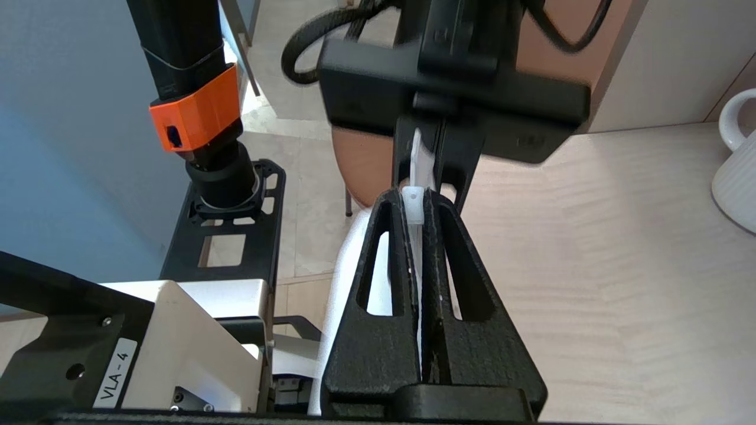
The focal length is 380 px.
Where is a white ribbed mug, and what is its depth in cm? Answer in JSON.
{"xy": [733, 185], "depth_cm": 32.4}
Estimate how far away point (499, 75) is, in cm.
15.8
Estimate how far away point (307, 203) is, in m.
1.496
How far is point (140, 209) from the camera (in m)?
0.957
